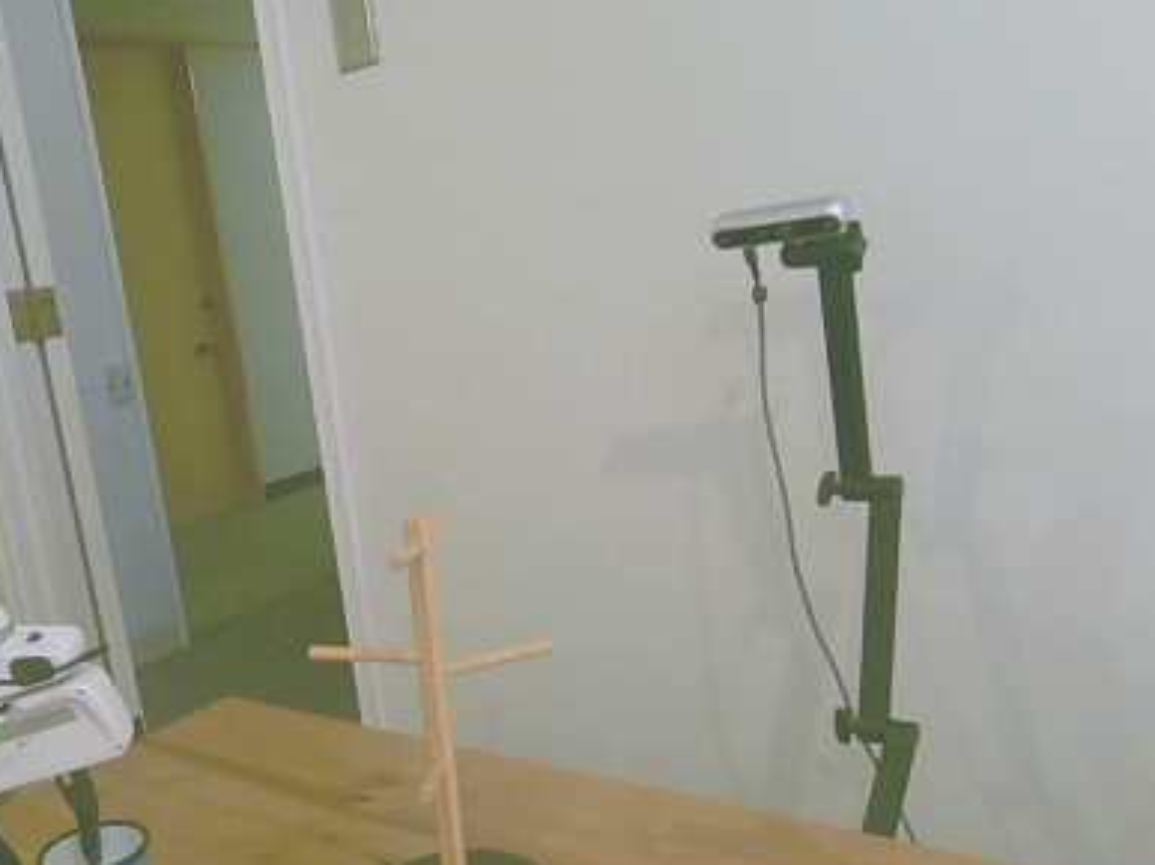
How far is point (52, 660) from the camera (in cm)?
87.5
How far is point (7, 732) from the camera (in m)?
0.91
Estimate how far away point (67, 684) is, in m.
0.89
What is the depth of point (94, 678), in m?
0.90
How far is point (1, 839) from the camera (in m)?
0.95
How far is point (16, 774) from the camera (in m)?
0.91
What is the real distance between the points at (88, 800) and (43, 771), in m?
0.04
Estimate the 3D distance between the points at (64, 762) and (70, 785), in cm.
2.5
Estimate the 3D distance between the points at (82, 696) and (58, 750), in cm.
5.3
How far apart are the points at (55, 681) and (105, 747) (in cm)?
6.9
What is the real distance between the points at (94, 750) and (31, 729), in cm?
5.0
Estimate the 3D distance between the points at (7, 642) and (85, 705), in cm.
7.4
